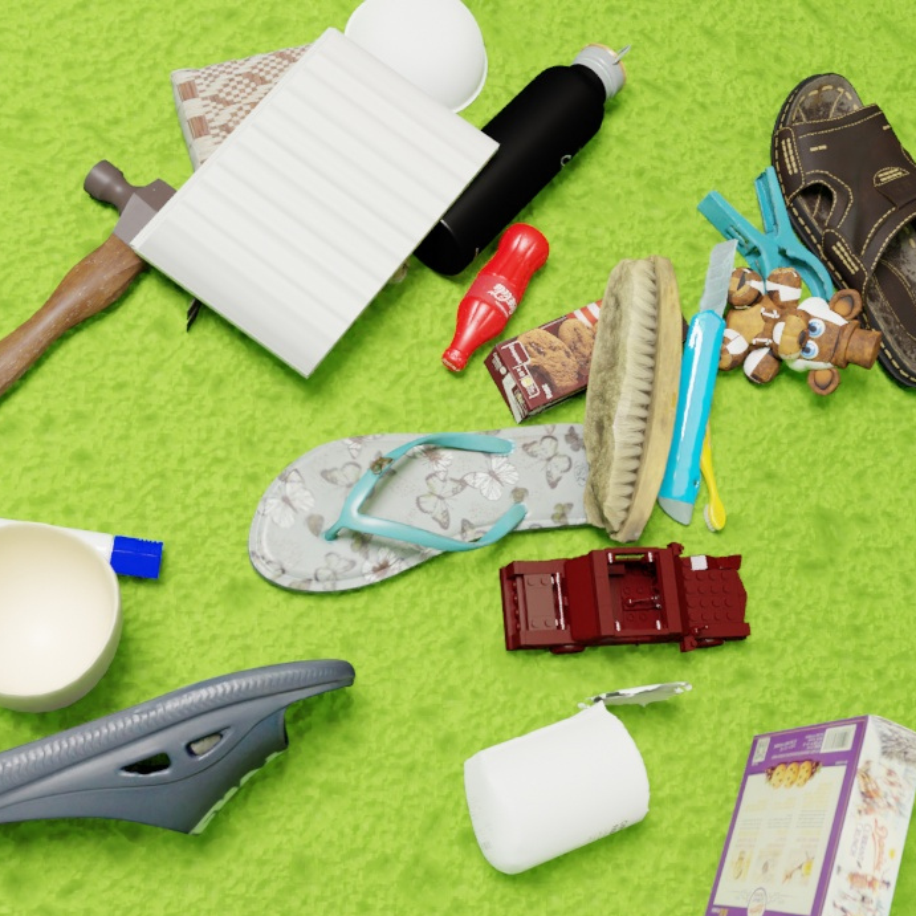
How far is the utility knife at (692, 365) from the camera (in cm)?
85.8
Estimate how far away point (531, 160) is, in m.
0.848
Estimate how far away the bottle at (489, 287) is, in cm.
84.9
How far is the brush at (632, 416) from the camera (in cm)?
81.1
